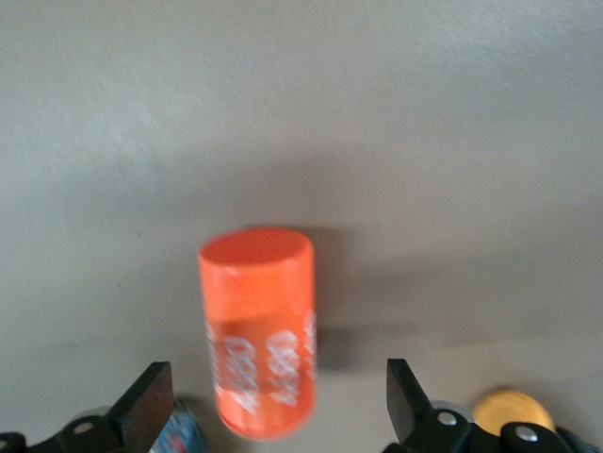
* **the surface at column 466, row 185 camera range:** 15.0 centimetres
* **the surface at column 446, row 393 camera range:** 18.4 centimetres
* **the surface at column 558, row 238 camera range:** 15.3 centimetres
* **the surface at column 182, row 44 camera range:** 14.7 centimetres
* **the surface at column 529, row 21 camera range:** 12.9 centimetres
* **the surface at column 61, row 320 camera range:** 20.2 centimetres
